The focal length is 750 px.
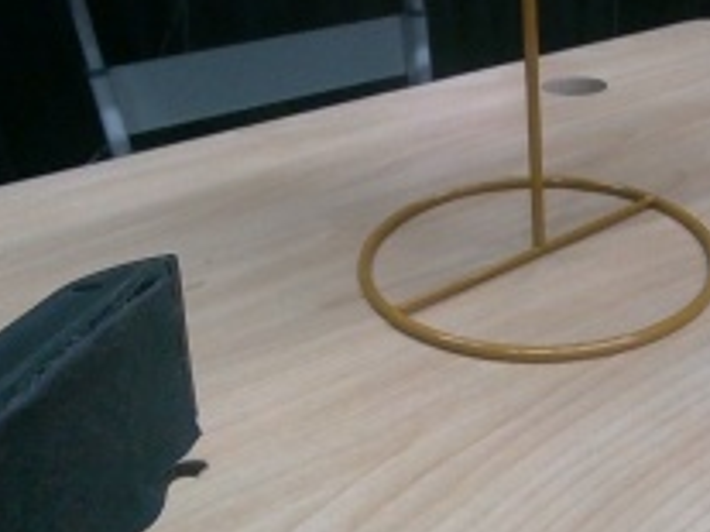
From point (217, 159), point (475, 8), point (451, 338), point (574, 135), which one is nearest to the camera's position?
point (451, 338)

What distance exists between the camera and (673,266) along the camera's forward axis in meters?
0.305

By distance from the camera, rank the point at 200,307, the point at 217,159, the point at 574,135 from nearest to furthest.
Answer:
the point at 200,307, the point at 574,135, the point at 217,159

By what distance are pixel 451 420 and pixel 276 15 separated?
1.822m

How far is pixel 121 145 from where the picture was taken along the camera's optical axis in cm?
170.5

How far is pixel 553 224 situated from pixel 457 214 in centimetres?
5.1

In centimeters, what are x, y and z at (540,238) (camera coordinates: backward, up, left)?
(-32.5, 1.2, -8.3)

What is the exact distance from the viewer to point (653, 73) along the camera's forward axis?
55.3cm

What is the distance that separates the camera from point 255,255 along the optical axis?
1.204 ft

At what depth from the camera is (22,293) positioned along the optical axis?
365 millimetres

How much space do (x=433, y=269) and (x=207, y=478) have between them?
0.453ft

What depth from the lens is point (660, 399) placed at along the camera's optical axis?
23.5cm

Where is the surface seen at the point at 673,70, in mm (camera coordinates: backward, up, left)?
(-553, 154, -250)

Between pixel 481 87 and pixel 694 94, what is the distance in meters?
0.159

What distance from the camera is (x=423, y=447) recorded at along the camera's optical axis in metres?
0.235

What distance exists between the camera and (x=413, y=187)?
0.415 meters

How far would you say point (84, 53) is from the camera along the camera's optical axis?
1613 millimetres

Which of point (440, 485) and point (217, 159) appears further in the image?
point (217, 159)

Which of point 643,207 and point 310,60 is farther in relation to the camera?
point 310,60

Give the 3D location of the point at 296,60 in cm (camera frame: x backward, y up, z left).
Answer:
(-184.7, 49.8, 13.3)

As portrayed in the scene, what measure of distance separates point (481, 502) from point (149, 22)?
5.761 ft

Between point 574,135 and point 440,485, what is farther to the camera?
point 574,135

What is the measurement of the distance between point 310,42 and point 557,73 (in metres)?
1.349
